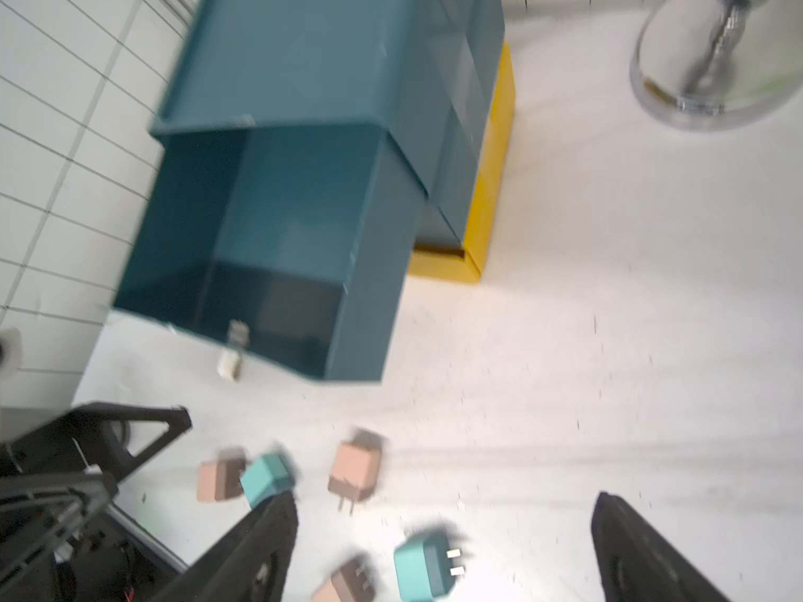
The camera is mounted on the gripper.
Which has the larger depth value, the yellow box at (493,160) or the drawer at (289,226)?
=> The yellow box.
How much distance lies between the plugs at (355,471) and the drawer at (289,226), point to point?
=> Somewhere around 8.8in.
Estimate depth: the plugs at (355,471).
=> It's 13.7in away.
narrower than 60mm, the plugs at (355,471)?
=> yes
